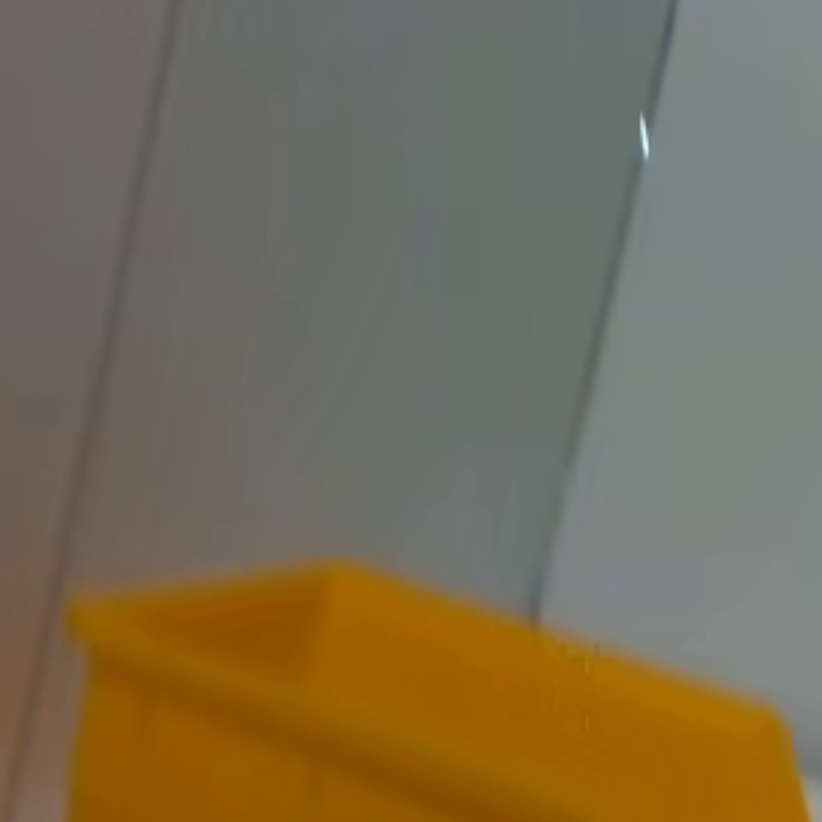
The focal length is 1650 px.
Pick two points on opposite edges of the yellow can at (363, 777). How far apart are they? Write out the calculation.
True size: about 22.8 cm
Edge pixels: (69, 777), (798, 777)
Size in the image = 798 - 69 = 729 px
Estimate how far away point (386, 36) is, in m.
0.676
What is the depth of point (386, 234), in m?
0.716
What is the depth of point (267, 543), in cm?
69.1
